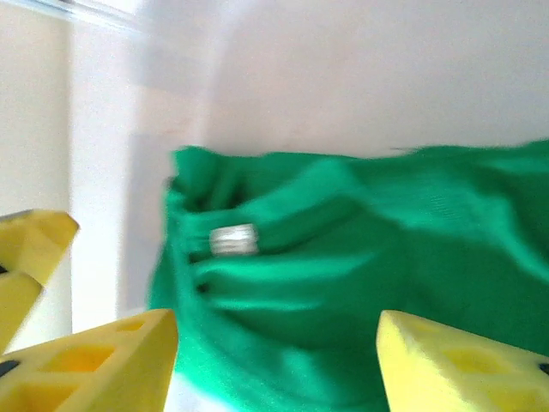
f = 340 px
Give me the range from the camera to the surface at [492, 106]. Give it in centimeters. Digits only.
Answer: 12.5
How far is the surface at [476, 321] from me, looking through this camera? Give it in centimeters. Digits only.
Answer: 11.3
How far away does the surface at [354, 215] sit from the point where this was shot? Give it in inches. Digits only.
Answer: 5.6
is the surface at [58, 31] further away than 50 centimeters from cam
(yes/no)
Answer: Yes
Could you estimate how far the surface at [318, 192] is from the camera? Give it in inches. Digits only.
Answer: 5.8
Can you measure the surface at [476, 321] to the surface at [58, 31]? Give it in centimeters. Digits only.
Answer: 84.0
